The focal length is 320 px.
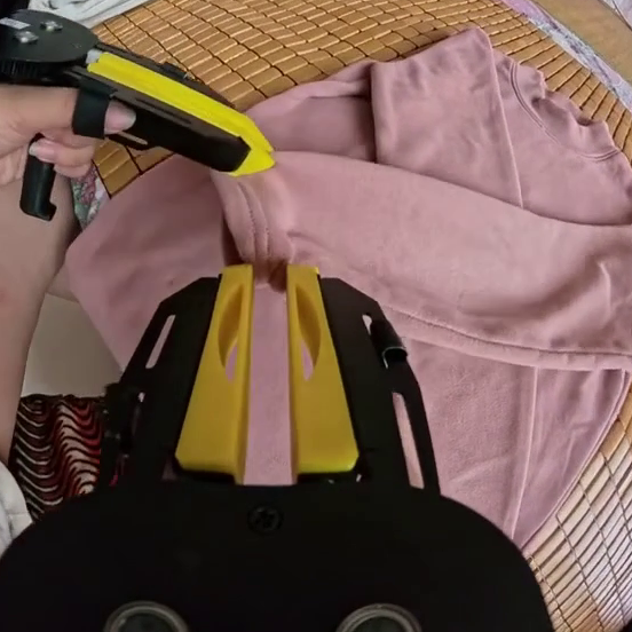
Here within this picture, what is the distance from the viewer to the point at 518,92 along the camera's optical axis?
281mm

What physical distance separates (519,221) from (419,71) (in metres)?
0.176

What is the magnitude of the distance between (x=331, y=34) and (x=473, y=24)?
0.805ft

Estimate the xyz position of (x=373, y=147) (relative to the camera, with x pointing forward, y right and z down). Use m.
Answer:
(0.244, 0.052, -0.139)

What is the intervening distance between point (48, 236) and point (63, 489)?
0.235m

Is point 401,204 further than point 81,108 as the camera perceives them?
Yes

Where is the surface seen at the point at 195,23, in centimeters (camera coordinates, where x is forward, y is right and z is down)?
(28.4, -14.7, -38.0)

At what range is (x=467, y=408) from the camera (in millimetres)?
218

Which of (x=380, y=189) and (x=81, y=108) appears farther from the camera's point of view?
(x=380, y=189)

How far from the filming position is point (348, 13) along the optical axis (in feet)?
0.999

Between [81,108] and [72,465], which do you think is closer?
[81,108]

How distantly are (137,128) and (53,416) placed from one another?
29.0 centimetres

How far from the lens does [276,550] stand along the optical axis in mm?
45

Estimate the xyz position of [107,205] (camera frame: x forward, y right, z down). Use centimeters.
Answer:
(22.3, -17.8, -9.0)

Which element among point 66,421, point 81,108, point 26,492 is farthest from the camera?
point 66,421

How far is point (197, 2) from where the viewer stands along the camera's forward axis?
296 mm

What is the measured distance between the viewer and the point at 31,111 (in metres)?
0.087

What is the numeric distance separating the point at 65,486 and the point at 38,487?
0.088 feet

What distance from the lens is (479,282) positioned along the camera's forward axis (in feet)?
0.746

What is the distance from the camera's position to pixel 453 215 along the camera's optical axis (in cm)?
22.2

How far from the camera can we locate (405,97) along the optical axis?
0.245 m

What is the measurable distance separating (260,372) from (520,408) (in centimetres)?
19.8

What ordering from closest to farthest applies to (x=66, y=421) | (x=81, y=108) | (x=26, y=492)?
(x=81, y=108), (x=26, y=492), (x=66, y=421)
